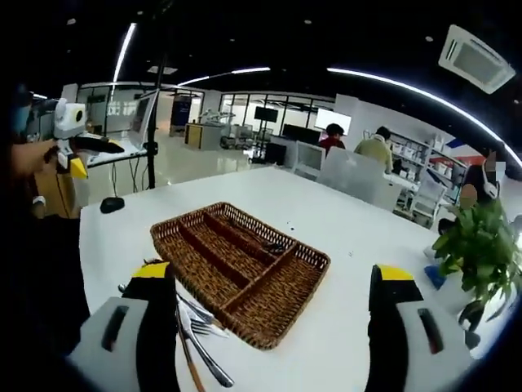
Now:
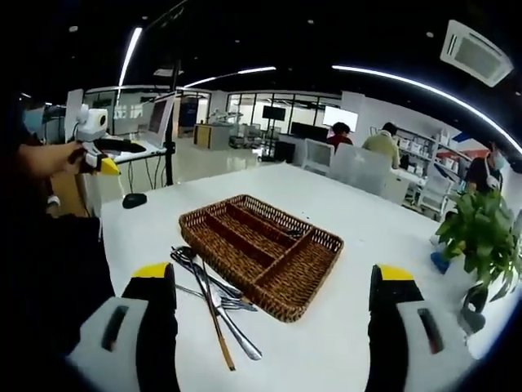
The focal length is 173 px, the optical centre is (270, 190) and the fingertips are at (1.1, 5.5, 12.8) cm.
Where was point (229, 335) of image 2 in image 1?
[199, 360]
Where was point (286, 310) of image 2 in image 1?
[259, 340]
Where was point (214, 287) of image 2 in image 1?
[184, 307]
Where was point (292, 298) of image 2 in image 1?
[269, 323]
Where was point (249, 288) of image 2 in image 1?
[219, 313]
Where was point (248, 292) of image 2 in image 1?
[219, 317]
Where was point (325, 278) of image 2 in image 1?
[306, 304]
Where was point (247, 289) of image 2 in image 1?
[217, 314]
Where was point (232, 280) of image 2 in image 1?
[202, 301]
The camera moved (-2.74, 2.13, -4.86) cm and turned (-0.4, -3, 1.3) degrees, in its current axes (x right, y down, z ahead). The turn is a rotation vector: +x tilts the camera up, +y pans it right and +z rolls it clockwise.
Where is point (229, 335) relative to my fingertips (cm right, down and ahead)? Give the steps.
Same point in image 1: (199, 360)
Lens distortion: too large to triangulate
Depth by eye ≈ 19.0 cm
Right of the camera ≈ -6.4 cm
Down from the camera ≈ 22.5 cm
From the fingertips = (right, down, depth) - fingertips = (-6.4, 22.5, 19.0) - (1.1, 5.5, 12.8) = (-7.5, 17.0, 6.2) cm
Is that point where the fingertips would close? no
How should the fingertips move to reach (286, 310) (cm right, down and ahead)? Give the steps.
Same point in image 1: (259, 340)
Lens distortion: too large to triangulate
Depth by eye ≈ 22.4 cm
Right of the camera ≈ 2.6 cm
Down from the camera ≈ 19.1 cm
From the fingertips = (right, down, depth) - fingertips = (2.6, 19.1, 22.4) - (1.1, 5.5, 12.8) = (1.5, 13.6, 9.6) cm
Is that point where the fingertips would close? no
